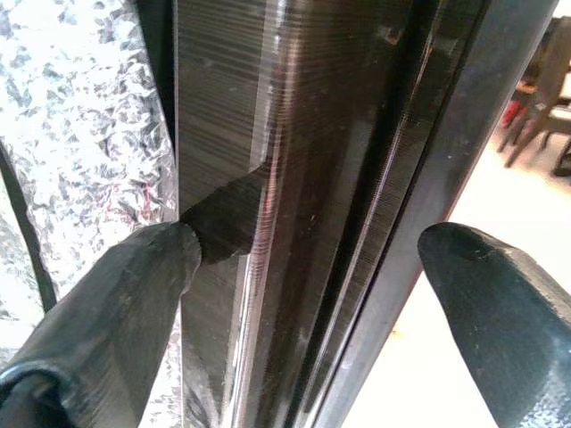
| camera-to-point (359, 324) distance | 15.2 centimeters |
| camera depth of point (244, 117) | 7.4 centimeters |
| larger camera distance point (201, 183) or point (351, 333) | Point (351, 333) |
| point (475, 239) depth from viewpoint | 8.2 centimeters |
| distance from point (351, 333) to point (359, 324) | 0.8 centimeters |
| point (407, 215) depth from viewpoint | 11.7 centimeters |
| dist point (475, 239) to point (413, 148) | 3.5 centimeters |
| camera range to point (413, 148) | 10.6 centimeters |
